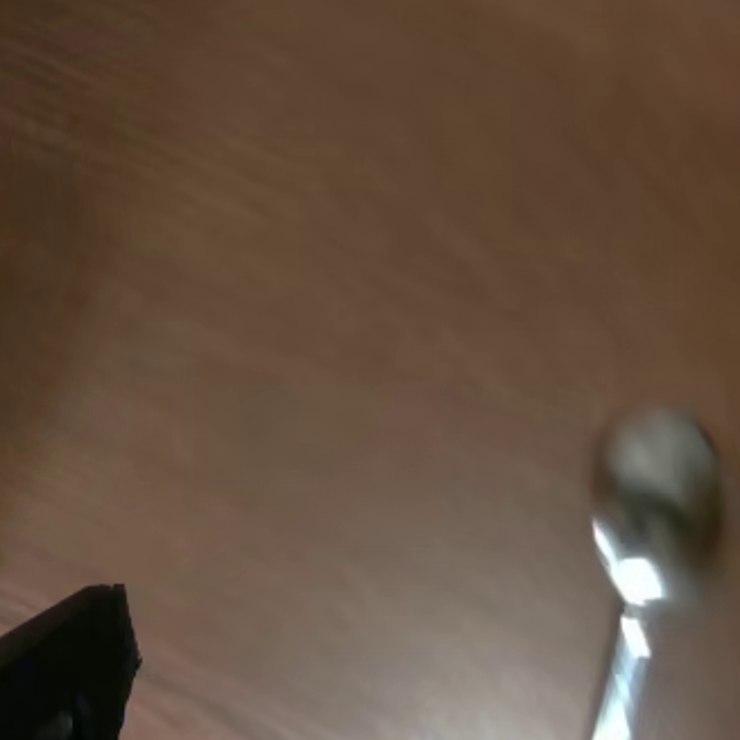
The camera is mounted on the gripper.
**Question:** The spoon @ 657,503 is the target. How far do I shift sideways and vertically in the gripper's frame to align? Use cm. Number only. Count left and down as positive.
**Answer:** (-7.7, 8.4)

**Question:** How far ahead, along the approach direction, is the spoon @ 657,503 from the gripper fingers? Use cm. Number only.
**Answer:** 14.2

